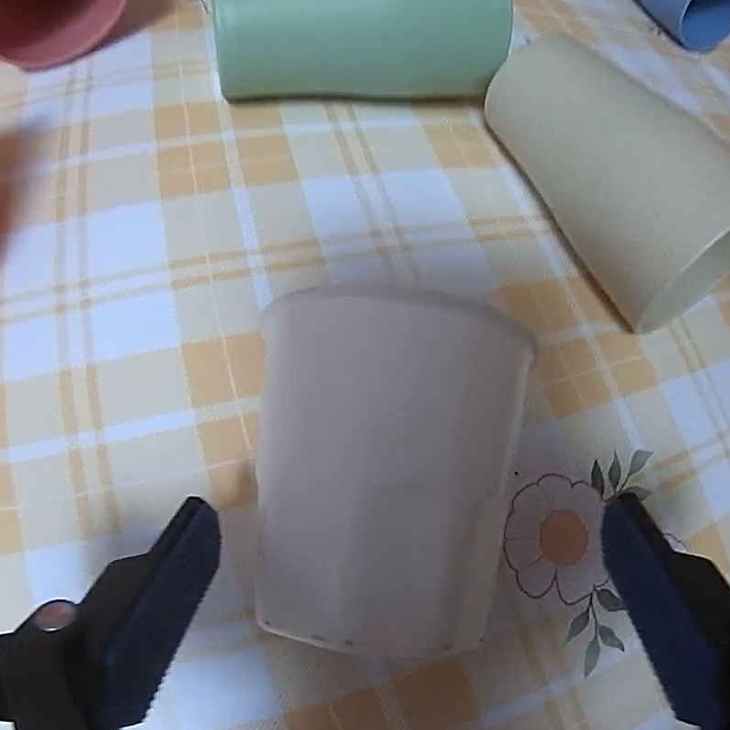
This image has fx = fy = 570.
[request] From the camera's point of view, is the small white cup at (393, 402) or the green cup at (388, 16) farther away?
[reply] The green cup.
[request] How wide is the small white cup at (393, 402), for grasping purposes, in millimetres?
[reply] 50 mm.
